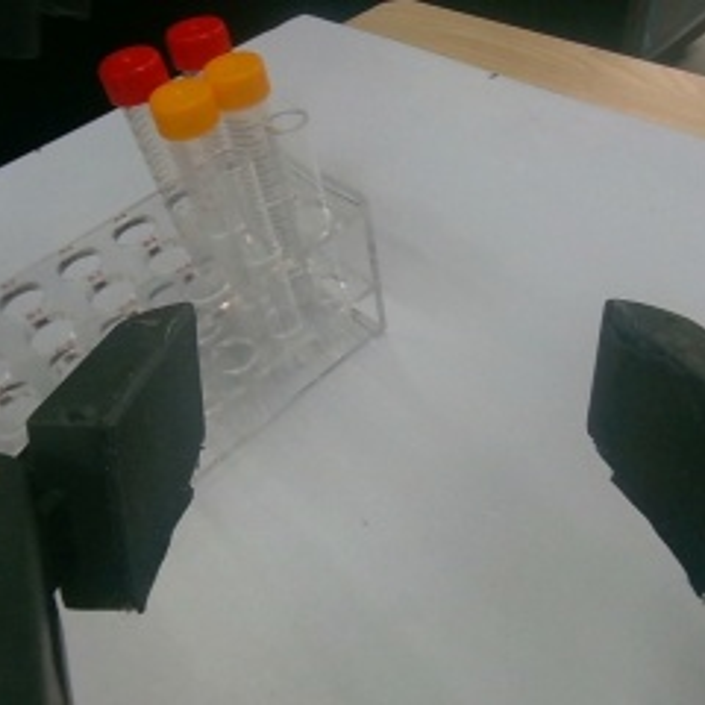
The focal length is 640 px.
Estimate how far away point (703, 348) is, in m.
0.078
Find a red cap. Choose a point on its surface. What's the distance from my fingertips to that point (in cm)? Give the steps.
Where the fingertips would meet: pixel (402, 389), depth ≈ 11.2 cm
Red cap: pixel (133, 74), depth ≈ 20.6 cm
Ahead = object depth − fingertip depth = 20.6 − 11.2 = 9.4 cm
Right of the fingertips ≈ -8.0 cm
Down from the fingertips ≈ -9.7 cm
Distance = √(ahead² + right² + down²) = √(9.4² + (-8.0)² + (-9.7)²) = 15.7 cm
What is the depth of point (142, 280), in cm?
22.5
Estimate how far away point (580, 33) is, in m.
1.335
